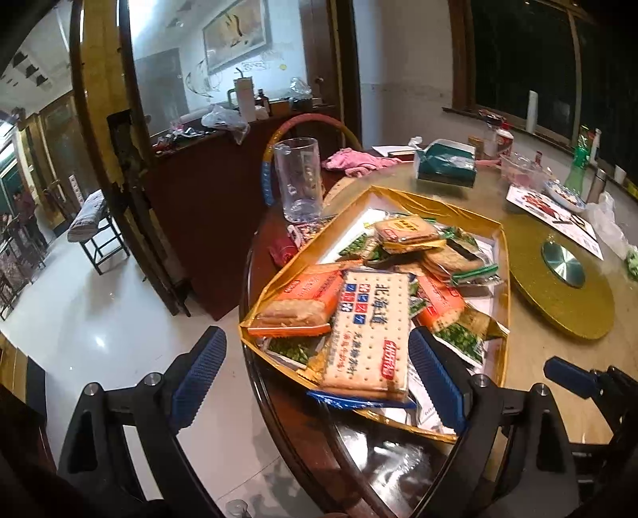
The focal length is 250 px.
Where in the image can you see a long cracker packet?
(371,335)

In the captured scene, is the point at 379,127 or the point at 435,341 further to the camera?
the point at 379,127

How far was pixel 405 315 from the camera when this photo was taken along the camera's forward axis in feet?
0.55

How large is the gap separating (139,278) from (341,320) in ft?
6.30

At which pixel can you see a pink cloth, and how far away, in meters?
(359, 161), 0.613 meters

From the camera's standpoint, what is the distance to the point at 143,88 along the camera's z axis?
26.87 inches

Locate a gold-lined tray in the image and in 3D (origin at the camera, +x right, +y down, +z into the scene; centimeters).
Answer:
(438, 205), at (18.8, -9.0, 33.9)

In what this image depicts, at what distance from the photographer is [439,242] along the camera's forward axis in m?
0.25

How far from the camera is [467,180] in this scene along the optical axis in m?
0.46

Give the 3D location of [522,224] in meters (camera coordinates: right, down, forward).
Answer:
(0.432, -0.083, 0.373)

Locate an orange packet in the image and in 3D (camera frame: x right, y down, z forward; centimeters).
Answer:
[302,299], at (-1.1, 2.9, 19.9)

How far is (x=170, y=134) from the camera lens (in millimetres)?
901

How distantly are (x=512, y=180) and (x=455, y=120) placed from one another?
114.4 centimetres

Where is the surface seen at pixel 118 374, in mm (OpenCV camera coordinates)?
(-1124, 632, 945)

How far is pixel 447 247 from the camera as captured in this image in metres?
0.26

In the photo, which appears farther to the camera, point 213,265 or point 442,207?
point 213,265

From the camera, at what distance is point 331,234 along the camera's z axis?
0.31 m

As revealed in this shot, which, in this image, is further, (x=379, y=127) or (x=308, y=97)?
(x=379, y=127)

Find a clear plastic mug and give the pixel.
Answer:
(299,179)

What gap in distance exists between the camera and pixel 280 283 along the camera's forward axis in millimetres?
241

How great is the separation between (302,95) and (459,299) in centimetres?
146.1

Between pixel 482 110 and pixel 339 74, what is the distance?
39.09 inches
